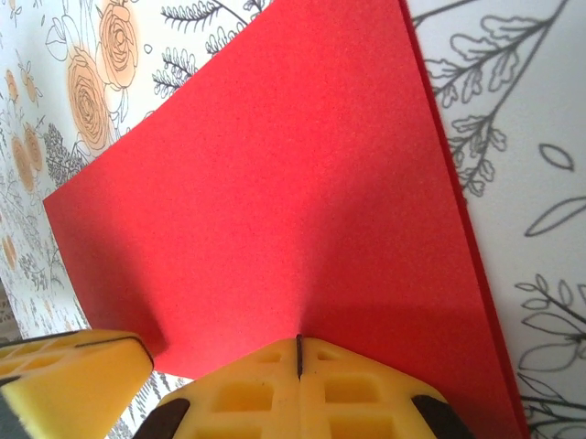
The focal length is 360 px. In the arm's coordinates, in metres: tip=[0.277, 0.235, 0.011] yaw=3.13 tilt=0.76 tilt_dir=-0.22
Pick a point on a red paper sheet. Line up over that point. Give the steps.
Red paper sheet: pixel (279, 205)
Spot straight below the gripper: (300, 355)
Gap right in the picture ≈ -0.005 m
Gap up in the picture ≈ 0.040 m
Picture right, in the arm's axes = (cos(yaw), sin(yaw)) = (cos(3.13), sin(3.13)) = (-1.000, 0.012)
Picture up, in the arm's axes = (-sin(yaw), cos(yaw)) = (-0.012, -1.000)
Move = gap right × picture right + gap up × picture up = -0.005 × (-1.000, 0.012) + 0.040 × (-0.012, -1.000) = (0.005, -0.040) m
New position = tip + move = (0.277, 0.235) + (0.005, -0.040) = (0.282, 0.195) m
Distance to move = √(0.005² + (-0.040)²) = 0.040 m
Lined up before the move (within 0.02 m)? 0.040 ≥ 0.02, so no
